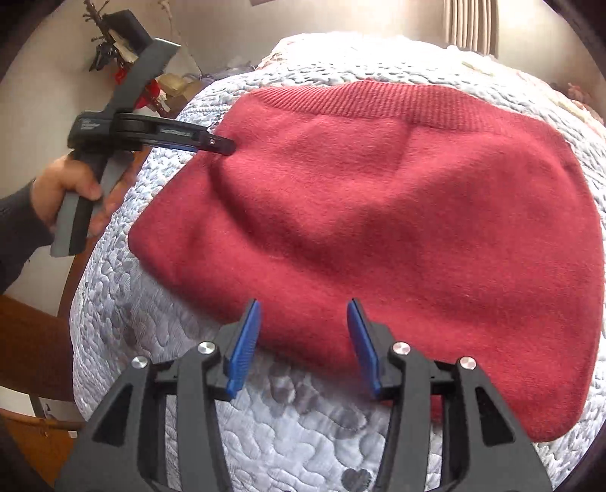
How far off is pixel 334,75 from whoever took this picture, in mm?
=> 277 millimeters
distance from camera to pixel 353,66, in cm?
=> 27 centimeters
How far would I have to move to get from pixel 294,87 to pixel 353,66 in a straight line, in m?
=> 0.12 meters
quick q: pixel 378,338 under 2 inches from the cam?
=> no
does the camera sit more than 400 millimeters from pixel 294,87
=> no
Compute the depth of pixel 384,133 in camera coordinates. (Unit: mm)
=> 178 millimeters
